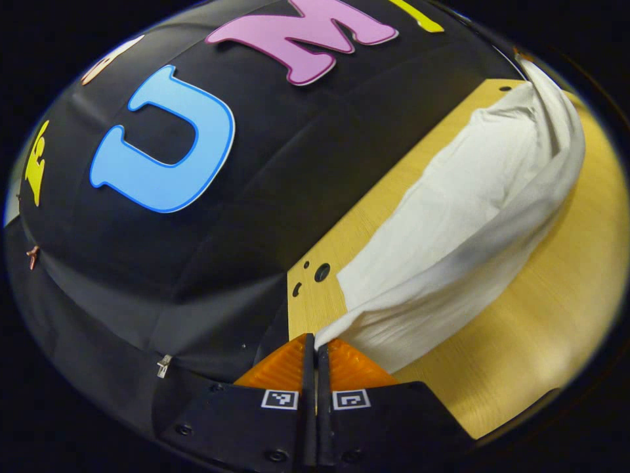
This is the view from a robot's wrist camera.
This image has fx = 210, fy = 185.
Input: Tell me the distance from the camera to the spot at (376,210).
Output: 44.0 centimeters
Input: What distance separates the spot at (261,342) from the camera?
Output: 57.4 centimeters
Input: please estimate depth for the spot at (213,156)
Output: 32.8 centimeters
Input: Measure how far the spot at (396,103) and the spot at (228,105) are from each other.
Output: 33.1 centimeters
